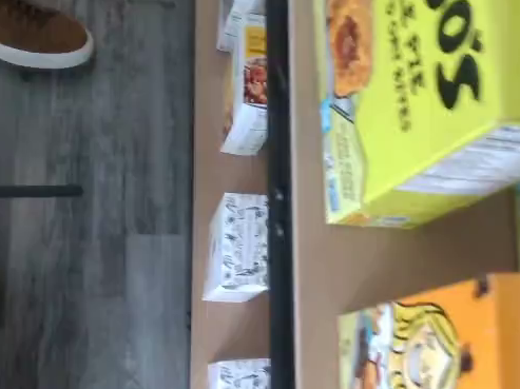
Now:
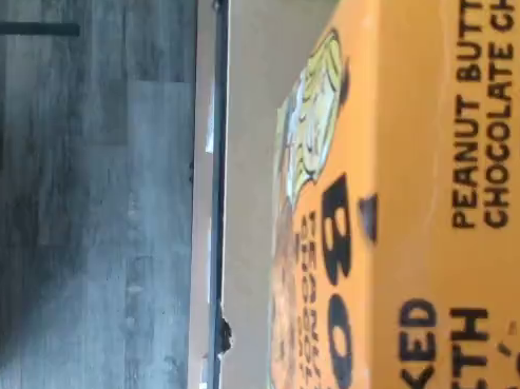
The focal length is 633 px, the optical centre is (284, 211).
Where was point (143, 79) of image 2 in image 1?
[141, 233]
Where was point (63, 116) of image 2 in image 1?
[65, 271]
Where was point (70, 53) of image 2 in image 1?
[72, 212]
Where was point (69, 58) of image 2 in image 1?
[71, 217]
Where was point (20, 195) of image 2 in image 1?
[20, 351]
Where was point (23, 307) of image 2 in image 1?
out of view
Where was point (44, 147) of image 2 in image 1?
[45, 302]
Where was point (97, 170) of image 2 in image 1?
[96, 322]
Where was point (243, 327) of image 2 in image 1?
out of view
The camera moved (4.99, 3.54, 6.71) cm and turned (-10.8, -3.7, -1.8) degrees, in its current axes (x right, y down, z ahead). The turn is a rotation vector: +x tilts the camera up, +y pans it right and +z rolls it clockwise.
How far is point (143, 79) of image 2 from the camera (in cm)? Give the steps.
Same point in image 1: (141, 233)
Lens distortion: small
With the camera's turn undone = (141, 233) rotated by (10.8, 3.7, 1.8) degrees = (183, 109)
Parallax in x = 183 − 143 = 40 px
Pixels from centre = 183 − 284 = -101 px
Depth = (focal length × move right − pixels from centre × move ahead) ÷ parallax = (633 × 4.99 − (-101) × 6.71) ÷ 40 = (3158.67 − (-677.71)) ÷ 40 = 3836.38 ÷ 40 = 95.9 cm
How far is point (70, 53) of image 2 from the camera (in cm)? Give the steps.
Same point in image 1: (72, 212)
Lens distortion: small
With the camera's turn undone = (72, 212) rotated by (10.8, 3.7, 1.8) degrees = (115, 86)
Parallax in x = 115 − 70 = 45 px
Pixels from centre = 115 − 284 = -169 px
Depth = (focal length × move right − pixels from centre × move ahead) ÷ parallax = (633 × 4.99 − (-169) × 6.71) ÷ 45 = (3158.67 − (-1133.99)) ÷ 45 = 4292.66 ÷ 45 = 95.4 cm
